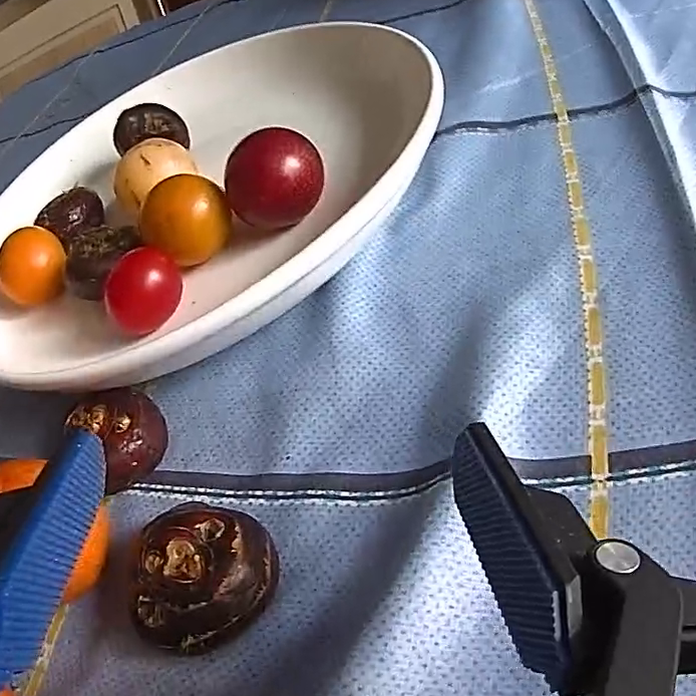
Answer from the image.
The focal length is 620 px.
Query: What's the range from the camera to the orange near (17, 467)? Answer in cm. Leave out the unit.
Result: 16.5
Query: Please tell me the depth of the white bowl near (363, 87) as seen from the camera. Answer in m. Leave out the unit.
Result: 0.299
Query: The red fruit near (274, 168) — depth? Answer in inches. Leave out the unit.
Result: 8.9
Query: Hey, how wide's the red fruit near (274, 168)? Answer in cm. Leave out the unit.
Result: 3.8
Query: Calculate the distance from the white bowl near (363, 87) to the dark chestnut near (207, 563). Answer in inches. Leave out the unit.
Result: 9.3
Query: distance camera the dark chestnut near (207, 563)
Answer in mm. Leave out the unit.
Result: 140
